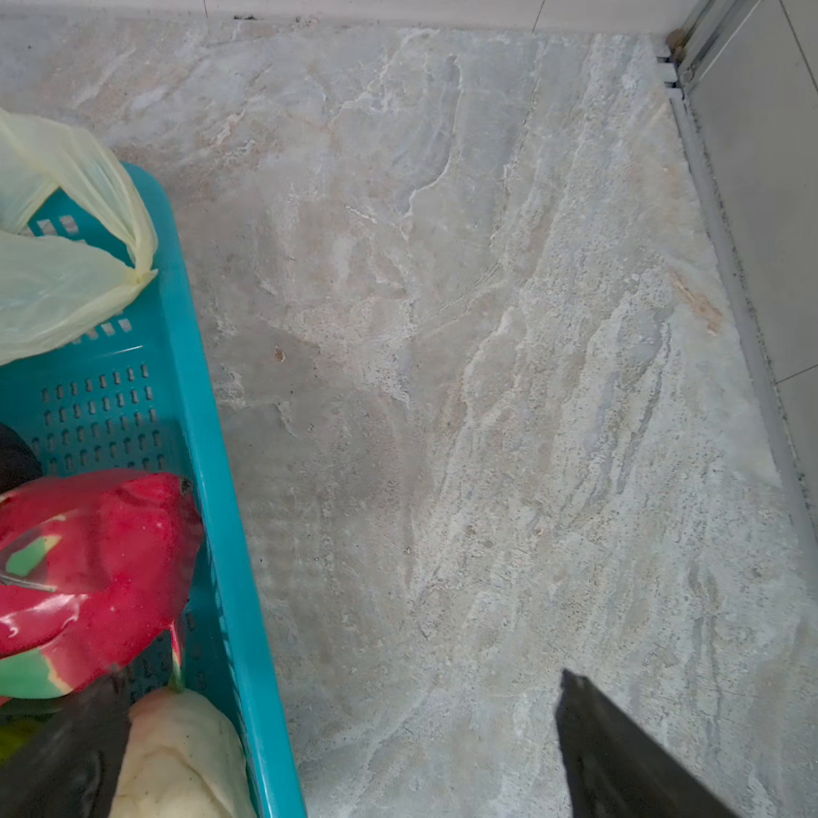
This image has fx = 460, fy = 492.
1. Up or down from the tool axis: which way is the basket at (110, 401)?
down
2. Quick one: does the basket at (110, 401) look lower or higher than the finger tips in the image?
higher
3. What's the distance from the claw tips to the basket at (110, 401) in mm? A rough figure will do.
~251 millimeters
